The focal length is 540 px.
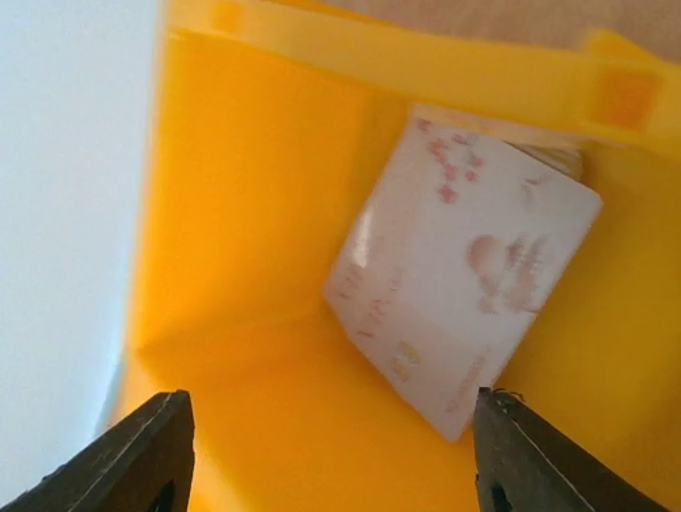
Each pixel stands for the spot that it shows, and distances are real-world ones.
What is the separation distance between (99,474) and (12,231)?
27.5 cm

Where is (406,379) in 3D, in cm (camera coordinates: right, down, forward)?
(2.1, 4.0, 17.7)

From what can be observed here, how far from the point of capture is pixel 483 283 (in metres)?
0.152

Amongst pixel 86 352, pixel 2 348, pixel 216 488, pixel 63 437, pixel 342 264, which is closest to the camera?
pixel 216 488

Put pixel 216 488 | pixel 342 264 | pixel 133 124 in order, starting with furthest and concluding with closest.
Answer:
pixel 133 124 → pixel 342 264 → pixel 216 488

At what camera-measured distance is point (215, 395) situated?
0.528 feet

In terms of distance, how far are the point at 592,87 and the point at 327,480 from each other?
118mm

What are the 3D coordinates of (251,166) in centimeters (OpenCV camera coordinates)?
(-2.7, -2.7, 16.1)

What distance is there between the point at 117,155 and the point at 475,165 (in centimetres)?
22.1

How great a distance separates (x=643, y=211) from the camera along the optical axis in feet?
0.425

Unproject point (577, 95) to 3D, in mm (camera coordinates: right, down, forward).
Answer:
(30, -20, 67)

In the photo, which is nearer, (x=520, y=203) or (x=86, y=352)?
(x=520, y=203)

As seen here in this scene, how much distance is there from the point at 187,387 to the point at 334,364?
0.051 meters

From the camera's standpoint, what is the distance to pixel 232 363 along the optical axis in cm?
17.5

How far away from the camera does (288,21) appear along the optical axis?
0.342 feet

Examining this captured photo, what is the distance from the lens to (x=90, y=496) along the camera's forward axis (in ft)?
0.202

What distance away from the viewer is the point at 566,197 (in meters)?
0.134

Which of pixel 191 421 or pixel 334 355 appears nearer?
pixel 191 421

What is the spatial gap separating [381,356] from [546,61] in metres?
0.129

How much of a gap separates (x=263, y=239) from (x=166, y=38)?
0.070 meters

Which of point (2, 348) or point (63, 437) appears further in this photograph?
point (63, 437)

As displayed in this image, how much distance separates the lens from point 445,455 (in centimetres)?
16.3

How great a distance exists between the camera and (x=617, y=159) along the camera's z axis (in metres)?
0.132
